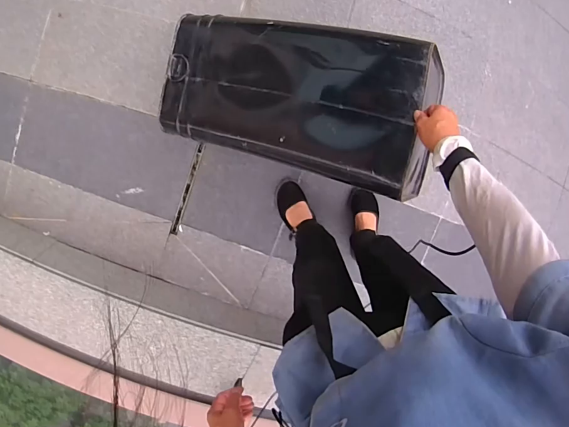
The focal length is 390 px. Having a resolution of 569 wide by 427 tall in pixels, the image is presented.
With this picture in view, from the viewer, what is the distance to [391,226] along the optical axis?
1154 millimetres

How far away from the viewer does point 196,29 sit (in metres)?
0.767

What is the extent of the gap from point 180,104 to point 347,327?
58.1 centimetres

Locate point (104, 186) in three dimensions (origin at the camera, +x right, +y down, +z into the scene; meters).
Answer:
(-0.558, -0.079, 1.104)

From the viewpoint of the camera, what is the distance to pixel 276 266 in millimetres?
1193

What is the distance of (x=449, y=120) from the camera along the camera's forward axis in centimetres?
52.5

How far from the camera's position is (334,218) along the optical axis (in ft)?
3.741

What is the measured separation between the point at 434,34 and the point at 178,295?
43.84 inches

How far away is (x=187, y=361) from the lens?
1070 mm

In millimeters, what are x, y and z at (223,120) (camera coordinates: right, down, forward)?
(-123, -192, 775)

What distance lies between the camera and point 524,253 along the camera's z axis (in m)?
0.331

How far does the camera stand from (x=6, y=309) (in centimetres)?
94.6

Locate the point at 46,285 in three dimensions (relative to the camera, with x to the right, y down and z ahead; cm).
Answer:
(-66.6, 22.5, 93.9)

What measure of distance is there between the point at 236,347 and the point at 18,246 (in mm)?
741

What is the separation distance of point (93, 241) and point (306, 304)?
84.1cm

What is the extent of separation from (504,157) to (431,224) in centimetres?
36.8

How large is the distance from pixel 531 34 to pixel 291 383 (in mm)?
1356

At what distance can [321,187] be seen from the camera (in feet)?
3.767
